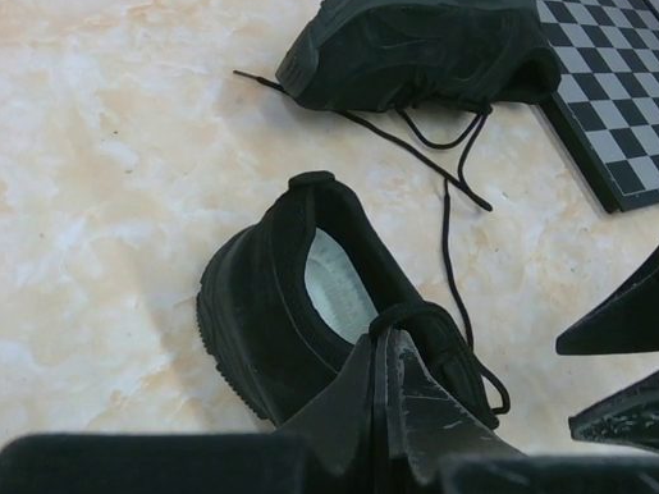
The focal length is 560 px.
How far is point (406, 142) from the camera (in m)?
0.444
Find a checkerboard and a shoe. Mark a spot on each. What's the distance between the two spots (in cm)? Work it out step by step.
Checkerboard: at (649, 131), depth ~ 56.8 cm
Shoe: at (302, 278), depth ~ 24.4 cm
Difference across the image ~ 34.3 cm
Depth difference = 56.8 - 24.4 = 32.4 cm
Straight-line distance = sqrt(difference across the image**2 + depth difference**2) = sqrt(34.3**2 + 32.4**2) = 47.2 cm
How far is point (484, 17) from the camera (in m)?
0.411
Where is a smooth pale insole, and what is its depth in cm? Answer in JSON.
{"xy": [337, 292], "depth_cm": 27.6}
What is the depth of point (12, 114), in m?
0.323
